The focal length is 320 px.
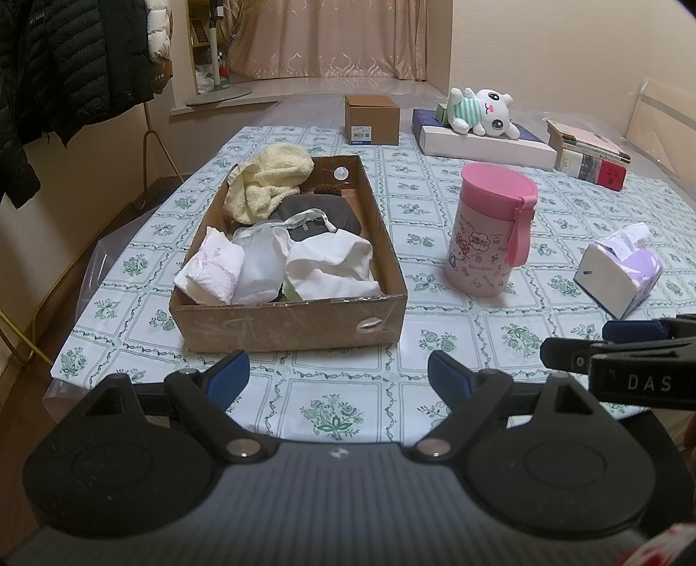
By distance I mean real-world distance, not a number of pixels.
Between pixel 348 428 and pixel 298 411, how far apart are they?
0.153 feet

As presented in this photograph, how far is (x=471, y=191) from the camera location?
0.310 meters

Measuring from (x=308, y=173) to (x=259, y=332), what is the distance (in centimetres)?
29.8

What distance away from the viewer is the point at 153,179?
5.375 feet

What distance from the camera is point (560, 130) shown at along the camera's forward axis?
0.664m

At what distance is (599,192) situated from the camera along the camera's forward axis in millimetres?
613

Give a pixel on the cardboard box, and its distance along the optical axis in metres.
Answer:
(305, 322), 0.283 metres

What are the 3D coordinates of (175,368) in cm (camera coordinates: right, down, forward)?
(-16.8, 9.5, 29.4)

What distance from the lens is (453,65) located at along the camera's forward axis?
1.279 m

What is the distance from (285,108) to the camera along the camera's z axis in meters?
1.103

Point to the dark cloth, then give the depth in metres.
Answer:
(339, 211), 0.429 metres

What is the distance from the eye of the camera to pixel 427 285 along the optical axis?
0.382m

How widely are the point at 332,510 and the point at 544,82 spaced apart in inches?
75.42

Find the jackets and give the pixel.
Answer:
[65, 65]

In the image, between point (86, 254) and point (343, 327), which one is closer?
point (343, 327)

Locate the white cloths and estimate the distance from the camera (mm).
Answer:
(331,270), 324 mm

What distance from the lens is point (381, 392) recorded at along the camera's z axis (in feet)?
0.911

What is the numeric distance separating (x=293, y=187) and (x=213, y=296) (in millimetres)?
265

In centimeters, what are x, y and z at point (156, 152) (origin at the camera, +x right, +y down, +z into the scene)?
(-104.8, -70.4, 155.7)

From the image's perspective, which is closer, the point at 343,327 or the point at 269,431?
the point at 269,431

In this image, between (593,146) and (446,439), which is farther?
(593,146)
